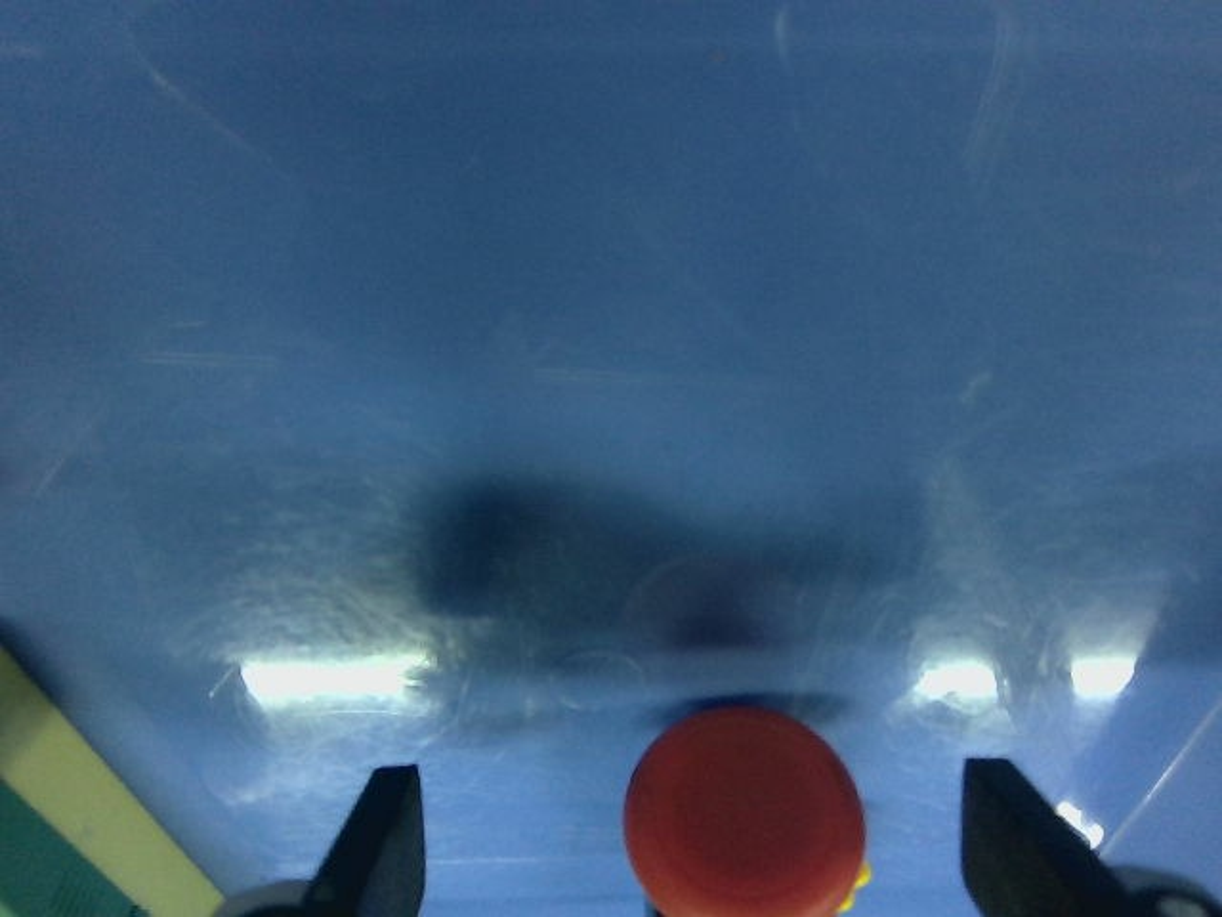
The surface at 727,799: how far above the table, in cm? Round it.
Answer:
around 2 cm
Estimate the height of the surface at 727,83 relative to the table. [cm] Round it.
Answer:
around 0 cm
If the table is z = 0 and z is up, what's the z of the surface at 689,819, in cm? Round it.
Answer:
around 2 cm
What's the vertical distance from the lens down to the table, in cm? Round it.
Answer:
around 9 cm
